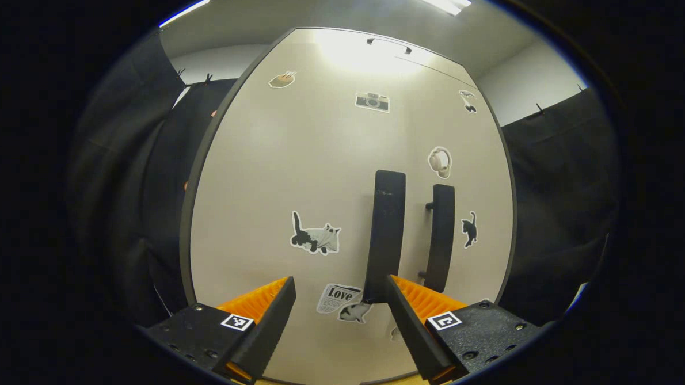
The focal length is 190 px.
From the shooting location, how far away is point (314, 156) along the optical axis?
227mm

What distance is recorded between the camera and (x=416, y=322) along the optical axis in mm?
71

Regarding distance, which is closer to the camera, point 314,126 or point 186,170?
point 314,126

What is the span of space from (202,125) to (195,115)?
0.10m

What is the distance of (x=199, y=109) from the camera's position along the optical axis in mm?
627

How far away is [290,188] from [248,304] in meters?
0.15

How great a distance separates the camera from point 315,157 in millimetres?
227

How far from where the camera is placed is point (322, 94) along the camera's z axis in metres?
0.26

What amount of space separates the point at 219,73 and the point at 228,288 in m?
1.27

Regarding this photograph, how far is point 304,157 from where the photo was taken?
225 mm

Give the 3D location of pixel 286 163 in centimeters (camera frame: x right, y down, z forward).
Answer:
(-7.0, -4.2, 22.0)

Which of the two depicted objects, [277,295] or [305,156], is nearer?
[277,295]

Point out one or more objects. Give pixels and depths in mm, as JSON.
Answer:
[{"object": "pale cabinet", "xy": [297, 169], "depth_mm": 219}]

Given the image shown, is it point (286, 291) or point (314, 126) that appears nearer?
point (286, 291)

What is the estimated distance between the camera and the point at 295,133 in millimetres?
232

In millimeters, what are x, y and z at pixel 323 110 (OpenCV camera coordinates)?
(-28, -140, 249)

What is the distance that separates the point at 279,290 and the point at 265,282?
0.276 ft

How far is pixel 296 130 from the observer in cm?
23.4
